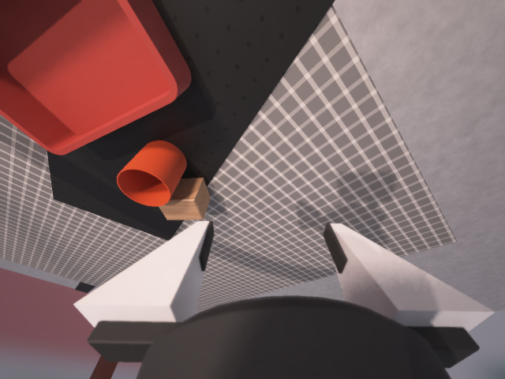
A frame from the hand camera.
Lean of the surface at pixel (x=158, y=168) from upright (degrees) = 0
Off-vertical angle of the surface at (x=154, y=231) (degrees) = 89
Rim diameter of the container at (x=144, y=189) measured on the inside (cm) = 5.7
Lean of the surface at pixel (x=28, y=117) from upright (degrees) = 0
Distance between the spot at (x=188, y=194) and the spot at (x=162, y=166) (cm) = 5.4
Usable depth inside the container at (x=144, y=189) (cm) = 5.8
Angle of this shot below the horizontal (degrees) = 47
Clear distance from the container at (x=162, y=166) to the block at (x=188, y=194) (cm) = 0.5
